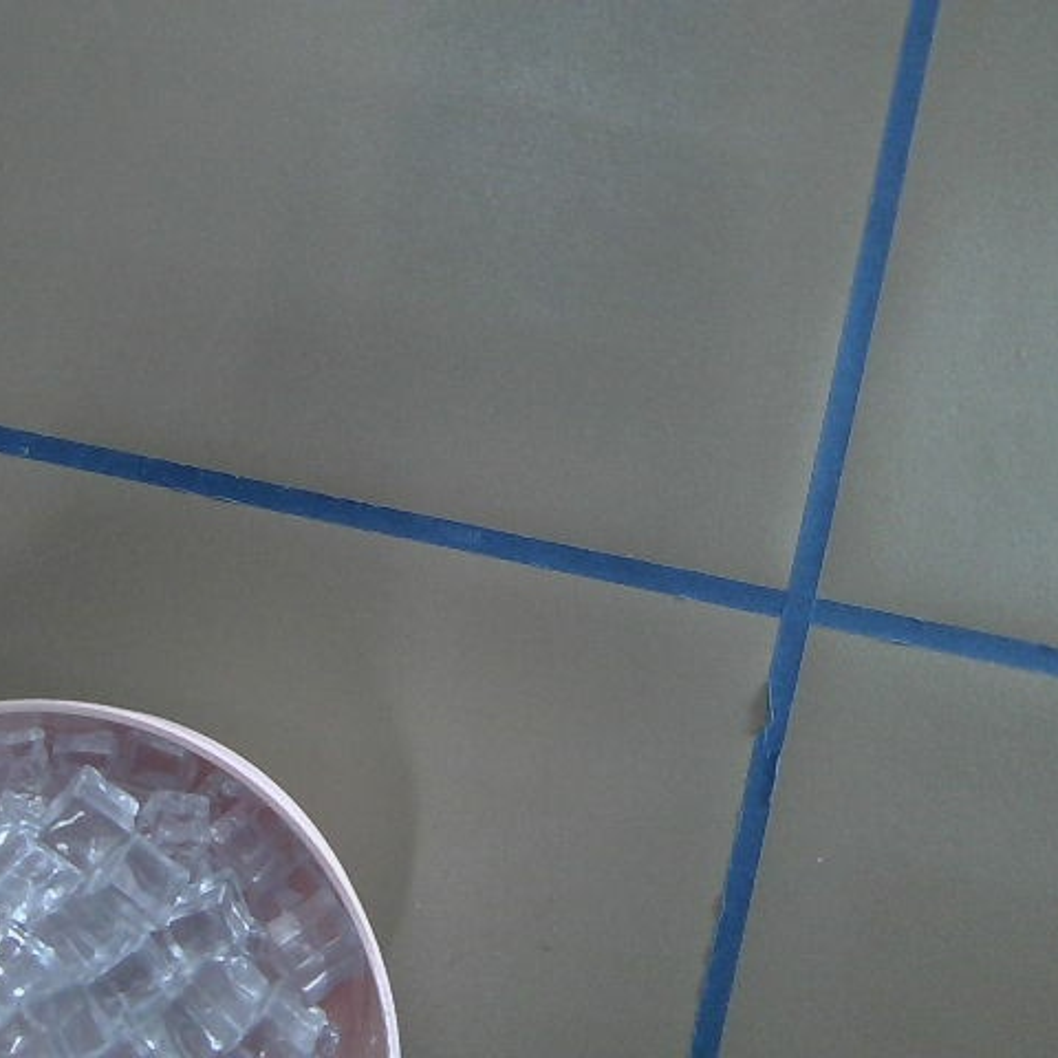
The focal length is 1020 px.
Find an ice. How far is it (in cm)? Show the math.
Location: (91, 821)
Opposite edges: (56, 795), (120, 843)
Size in the image = √((120 - 56)² + (843 - 795)²) = 80 px
Real size ≈ 2.5 cm
Depth = focal length · real size / size in the image = 1020 · 2.5 / 80 = 31.9 cm
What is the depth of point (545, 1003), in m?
0.37
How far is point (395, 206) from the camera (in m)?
0.38
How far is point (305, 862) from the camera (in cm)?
32.7
